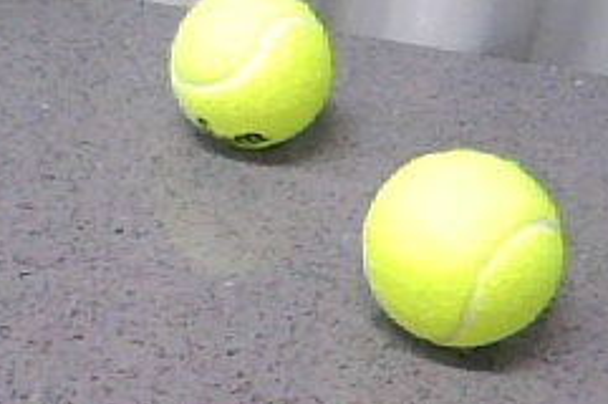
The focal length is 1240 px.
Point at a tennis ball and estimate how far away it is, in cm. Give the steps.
Pixel: (465, 251)
Endpoints: (364, 248), (563, 248)
Apparent span = 563 - 364 = 199 px
Real span ≈ 6.5 cm
Distance = focal length · real span / apparent span = 1240 · 6.5 / 199 = 40.5 cm
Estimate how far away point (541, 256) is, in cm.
40.4
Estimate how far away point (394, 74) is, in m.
0.610
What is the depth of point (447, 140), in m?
0.558
